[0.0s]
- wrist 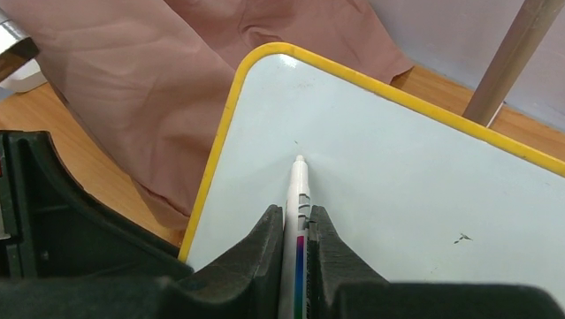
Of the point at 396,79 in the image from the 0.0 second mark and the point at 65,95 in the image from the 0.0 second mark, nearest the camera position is the point at 65,95 in the image from the 0.0 second mark.
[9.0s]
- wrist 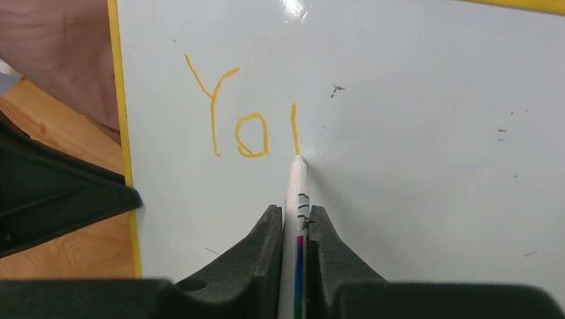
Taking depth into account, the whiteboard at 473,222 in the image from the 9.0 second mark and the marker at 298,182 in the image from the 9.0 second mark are 8.0 centimetres apart.
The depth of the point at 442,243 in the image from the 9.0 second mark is 17.2 centimetres.
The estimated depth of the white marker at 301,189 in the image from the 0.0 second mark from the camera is 16.0 centimetres.
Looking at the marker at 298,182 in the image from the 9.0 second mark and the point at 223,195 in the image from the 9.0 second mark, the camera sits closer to the marker at 298,182 in the image from the 9.0 second mark.
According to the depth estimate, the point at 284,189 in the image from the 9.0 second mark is 20.3 centimetres from the camera.
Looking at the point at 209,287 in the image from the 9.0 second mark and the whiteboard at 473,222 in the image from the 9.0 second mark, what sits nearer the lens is the point at 209,287 in the image from the 9.0 second mark.
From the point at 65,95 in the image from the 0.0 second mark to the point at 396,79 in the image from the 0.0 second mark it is 43.6 centimetres.
